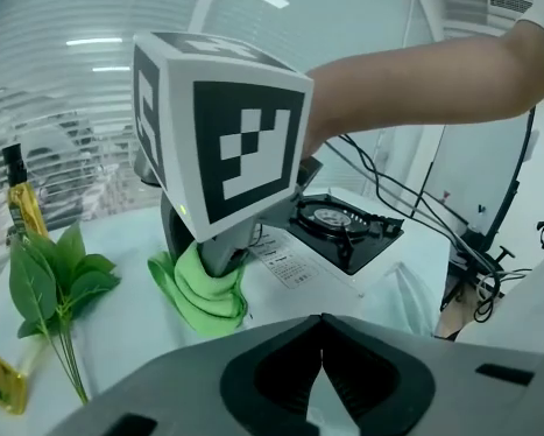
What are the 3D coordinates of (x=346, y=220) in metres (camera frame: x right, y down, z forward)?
(0.128, 0.004, 0.285)

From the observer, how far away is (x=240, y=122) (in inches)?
2.91

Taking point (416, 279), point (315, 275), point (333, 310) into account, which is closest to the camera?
point (333, 310)

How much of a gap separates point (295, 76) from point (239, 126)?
4.3 cm

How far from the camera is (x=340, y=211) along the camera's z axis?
33.1cm

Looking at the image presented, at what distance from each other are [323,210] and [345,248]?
5.09 inches

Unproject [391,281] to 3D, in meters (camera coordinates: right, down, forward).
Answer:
(0.213, 0.116, 0.257)

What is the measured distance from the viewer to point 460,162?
2.456 feet

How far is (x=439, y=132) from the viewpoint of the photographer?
117.6 centimetres

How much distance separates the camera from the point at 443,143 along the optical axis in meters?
1.058

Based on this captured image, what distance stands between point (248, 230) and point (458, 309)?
2.050 m

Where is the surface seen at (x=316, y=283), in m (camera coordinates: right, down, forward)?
(0.039, 0.060, 0.149)

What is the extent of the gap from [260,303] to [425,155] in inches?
84.06

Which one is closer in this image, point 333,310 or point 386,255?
point 333,310

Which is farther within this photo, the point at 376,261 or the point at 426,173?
the point at 426,173

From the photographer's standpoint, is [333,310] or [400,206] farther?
[400,206]

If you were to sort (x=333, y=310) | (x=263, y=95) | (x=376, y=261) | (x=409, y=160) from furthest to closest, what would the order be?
1. (x=409, y=160)
2. (x=376, y=261)
3. (x=333, y=310)
4. (x=263, y=95)

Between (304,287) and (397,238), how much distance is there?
0.689 ft

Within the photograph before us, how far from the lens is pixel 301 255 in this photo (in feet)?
0.612

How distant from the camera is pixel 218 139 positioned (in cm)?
7.1

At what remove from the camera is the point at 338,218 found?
0.302 metres

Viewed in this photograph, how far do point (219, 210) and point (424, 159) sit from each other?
214.5 cm

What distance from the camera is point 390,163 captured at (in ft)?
4.885
